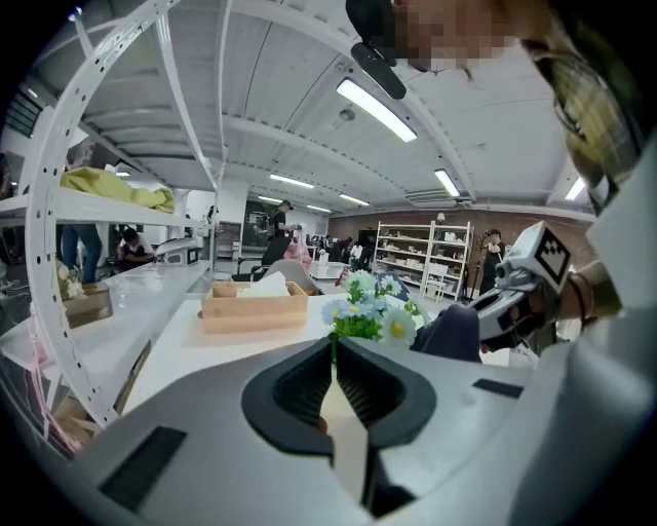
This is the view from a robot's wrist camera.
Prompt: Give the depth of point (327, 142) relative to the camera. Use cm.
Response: Looks like 256.4 centimeters.

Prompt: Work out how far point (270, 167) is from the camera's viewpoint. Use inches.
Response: 152.5 inches from the camera.

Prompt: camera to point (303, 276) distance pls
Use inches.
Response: Maybe 47.6 inches.

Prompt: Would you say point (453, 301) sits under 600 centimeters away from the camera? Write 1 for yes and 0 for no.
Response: 1

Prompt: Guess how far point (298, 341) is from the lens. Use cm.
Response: I'd say 30.0 centimeters.

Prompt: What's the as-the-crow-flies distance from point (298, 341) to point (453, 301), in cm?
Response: Estimated: 453.1 centimeters.

